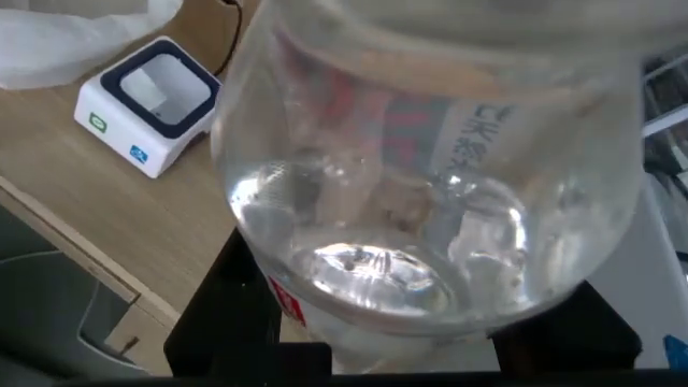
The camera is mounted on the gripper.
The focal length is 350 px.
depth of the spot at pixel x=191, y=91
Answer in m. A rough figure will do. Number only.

0.37

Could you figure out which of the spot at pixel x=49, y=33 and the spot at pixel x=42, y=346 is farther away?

spot at pixel x=42, y=346

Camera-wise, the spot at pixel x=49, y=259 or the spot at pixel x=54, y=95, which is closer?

spot at pixel x=54, y=95

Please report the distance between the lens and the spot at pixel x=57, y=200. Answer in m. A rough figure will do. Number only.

0.32

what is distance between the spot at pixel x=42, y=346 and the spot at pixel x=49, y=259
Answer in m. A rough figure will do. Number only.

0.20

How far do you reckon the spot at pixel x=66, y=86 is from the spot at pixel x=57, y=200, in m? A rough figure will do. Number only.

0.12

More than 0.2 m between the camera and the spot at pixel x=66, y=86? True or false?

true

